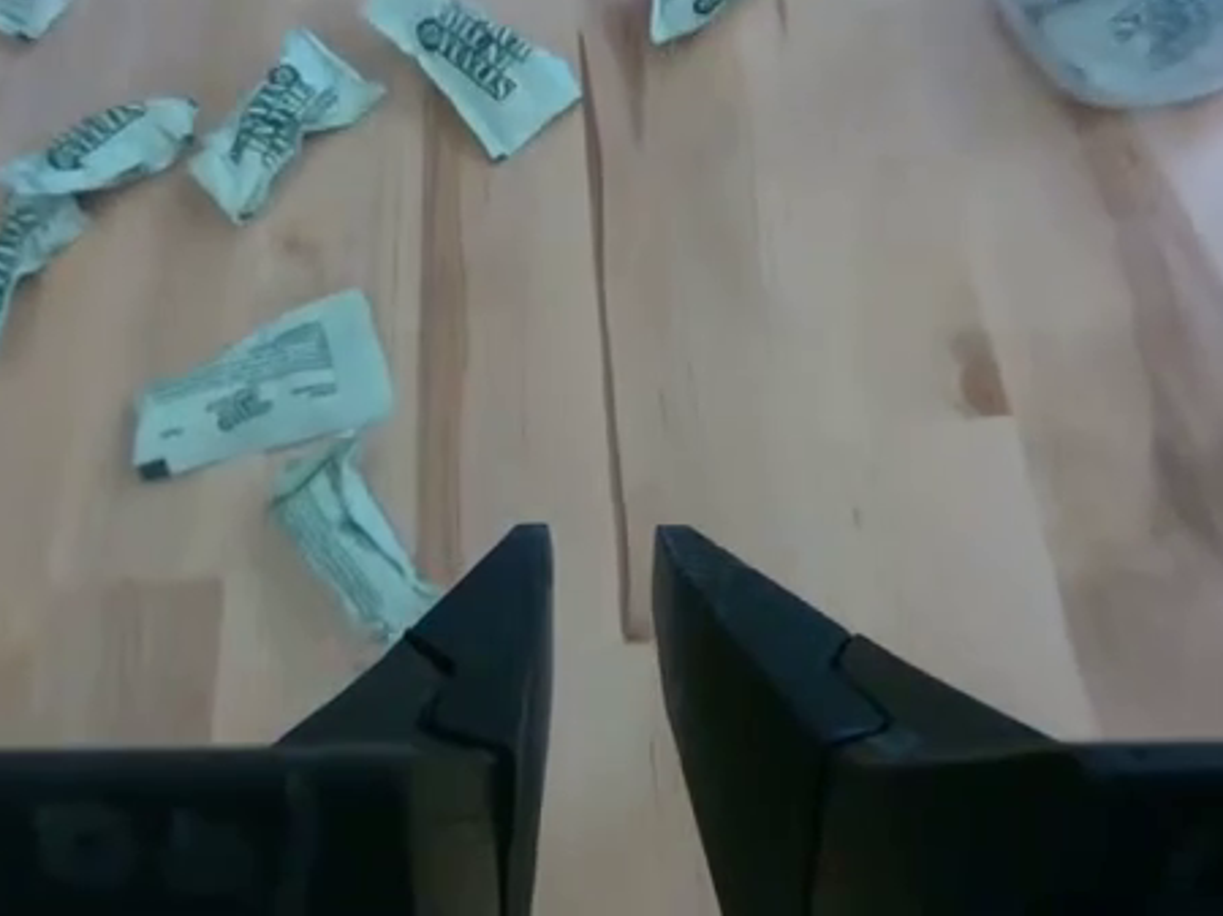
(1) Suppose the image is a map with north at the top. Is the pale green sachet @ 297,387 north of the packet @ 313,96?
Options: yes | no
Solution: no
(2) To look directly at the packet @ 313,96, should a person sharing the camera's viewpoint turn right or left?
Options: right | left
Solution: left
